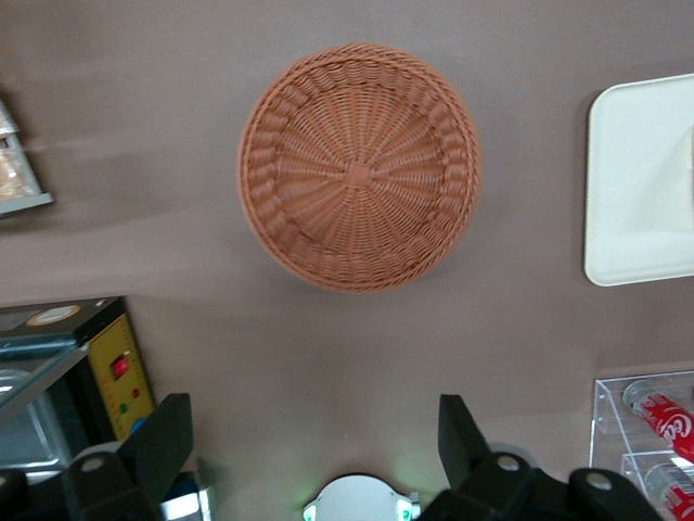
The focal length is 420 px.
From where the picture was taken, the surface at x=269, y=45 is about 51.0cm away.
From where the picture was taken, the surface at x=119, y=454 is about 11.3cm away.
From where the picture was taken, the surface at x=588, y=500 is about 9.0cm away.
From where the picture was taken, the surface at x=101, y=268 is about 60.5cm away.
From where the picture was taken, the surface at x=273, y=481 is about 72.3cm away.
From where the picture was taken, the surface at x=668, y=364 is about 63.6cm away.
